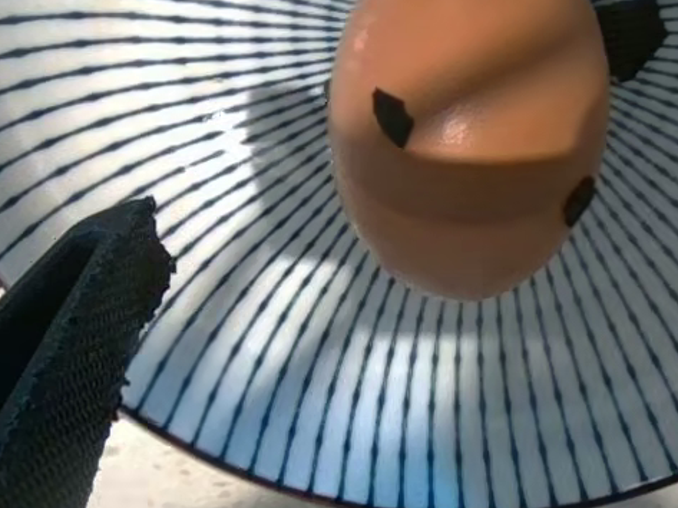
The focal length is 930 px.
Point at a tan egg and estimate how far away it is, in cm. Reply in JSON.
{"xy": [470, 62], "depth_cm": 12.8}
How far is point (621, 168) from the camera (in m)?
0.177
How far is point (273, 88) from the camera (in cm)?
16.8
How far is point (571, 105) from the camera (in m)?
0.134
